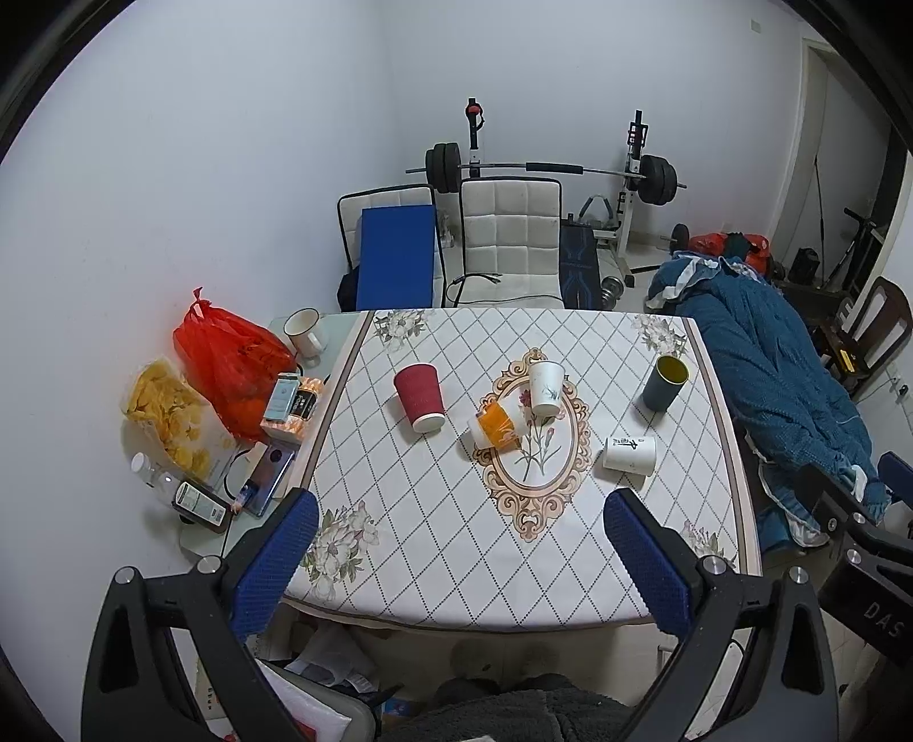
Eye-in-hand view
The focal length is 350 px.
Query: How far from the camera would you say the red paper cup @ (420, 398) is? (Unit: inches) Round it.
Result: roughly 24 in
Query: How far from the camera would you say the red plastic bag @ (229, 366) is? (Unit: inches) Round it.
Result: roughly 24 in
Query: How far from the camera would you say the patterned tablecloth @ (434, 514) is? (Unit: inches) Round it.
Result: roughly 22 in
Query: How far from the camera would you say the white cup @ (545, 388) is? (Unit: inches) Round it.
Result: roughly 24 in
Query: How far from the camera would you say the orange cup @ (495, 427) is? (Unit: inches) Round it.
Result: roughly 23 in
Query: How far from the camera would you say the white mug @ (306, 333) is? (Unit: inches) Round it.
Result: roughly 29 in
